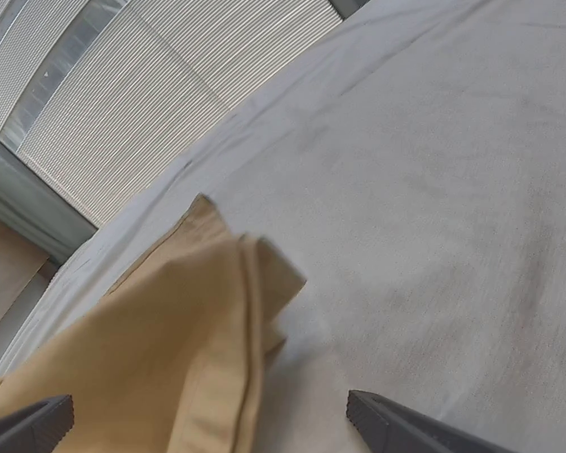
(1) Point x=274, y=144 and point x=266, y=101: which is further from the camera?
Solution: point x=266, y=101
(2) Point x=335, y=176 is how far from the camera? (Unit: inches) No need to be exact. Don't use digits.
Solution: eight inches
(3) Can you tell if point x=114, y=392 is more than 8 inches away from the camera? (Y/N)
Solution: N
(4) what is distance of point x=416, y=150 to the camera
(Unit: inches) No need to be exact. Don't use digits.
Solution: seven inches
(5) Work out how far point x=368, y=153 is from the camera's viewpoint. (Unit: inches) No need to be exact. Don't use digits.
Solution: eight inches
(6) Range to point x=438, y=65? (Unit: inches) No need to be exact. Don't use digits.
Solution: nine inches
